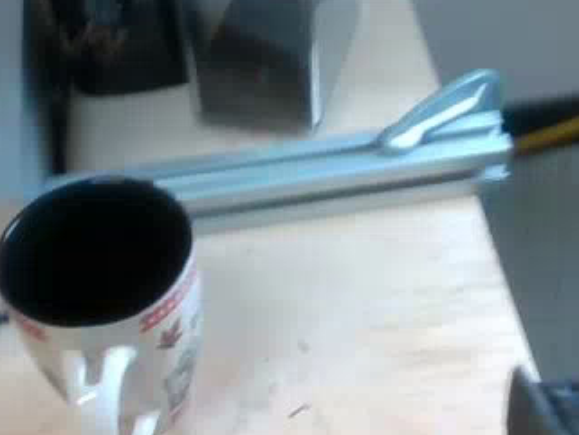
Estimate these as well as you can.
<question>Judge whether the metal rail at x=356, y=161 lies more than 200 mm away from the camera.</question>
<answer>Yes.</answer>
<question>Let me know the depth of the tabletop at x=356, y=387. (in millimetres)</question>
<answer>509 mm.</answer>
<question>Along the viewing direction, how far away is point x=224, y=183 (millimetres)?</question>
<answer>568 mm.</answer>
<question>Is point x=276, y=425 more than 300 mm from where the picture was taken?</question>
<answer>Yes.</answer>
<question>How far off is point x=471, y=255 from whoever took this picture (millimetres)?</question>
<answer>561 mm.</answer>
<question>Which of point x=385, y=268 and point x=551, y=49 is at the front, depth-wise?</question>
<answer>Point x=385, y=268.</answer>
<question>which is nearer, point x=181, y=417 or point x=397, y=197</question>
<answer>Point x=181, y=417.</answer>
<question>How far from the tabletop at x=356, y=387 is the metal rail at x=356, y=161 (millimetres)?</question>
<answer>123 mm.</answer>
